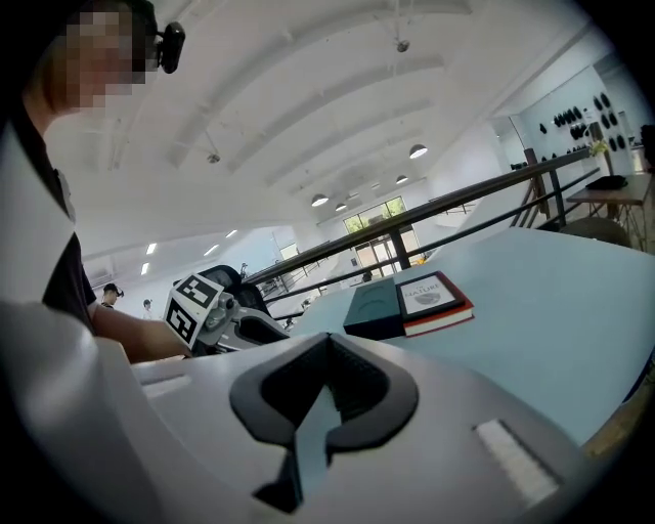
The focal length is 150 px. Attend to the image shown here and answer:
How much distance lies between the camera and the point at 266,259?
5.751 m

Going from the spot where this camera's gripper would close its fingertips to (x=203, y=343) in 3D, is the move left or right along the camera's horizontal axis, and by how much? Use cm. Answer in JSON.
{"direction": "left", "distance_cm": 16.6}

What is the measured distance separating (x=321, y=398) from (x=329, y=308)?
0.462 meters

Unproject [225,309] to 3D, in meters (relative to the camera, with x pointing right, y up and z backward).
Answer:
(-0.170, -0.085, -0.214)

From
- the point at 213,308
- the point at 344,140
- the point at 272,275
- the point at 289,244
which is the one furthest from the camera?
the point at 289,244

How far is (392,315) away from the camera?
34.4 cm

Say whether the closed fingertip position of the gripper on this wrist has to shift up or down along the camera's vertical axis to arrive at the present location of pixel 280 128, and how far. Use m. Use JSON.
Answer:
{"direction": "up", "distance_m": 2.894}

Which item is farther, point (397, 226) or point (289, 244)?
point (289, 244)

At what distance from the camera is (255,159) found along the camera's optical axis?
10.732 ft

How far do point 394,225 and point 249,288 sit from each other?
36.05 inches

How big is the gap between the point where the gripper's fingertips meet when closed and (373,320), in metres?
0.298

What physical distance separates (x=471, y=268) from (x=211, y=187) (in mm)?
4668

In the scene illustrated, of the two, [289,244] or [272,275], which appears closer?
[272,275]

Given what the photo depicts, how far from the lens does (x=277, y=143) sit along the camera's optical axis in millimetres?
3149

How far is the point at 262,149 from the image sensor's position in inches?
122.05

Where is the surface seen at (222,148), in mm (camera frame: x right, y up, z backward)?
(-2252, 2254, -2420)

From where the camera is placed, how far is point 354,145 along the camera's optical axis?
4242 millimetres

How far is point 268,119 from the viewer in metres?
2.349

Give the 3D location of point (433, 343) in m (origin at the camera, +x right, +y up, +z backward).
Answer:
(0.226, -0.190, -0.277)

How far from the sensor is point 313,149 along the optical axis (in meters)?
3.914

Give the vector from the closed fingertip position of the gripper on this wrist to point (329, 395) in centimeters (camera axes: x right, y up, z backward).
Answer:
(0.3, -23.5, -15.0)

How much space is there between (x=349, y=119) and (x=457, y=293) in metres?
4.606

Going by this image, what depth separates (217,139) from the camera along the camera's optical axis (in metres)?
2.132

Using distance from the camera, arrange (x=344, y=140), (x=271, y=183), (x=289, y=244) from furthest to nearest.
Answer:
(x=289, y=244)
(x=271, y=183)
(x=344, y=140)

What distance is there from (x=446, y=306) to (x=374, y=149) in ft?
19.664

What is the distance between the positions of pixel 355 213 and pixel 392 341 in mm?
7232

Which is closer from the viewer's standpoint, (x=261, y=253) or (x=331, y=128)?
(x=331, y=128)
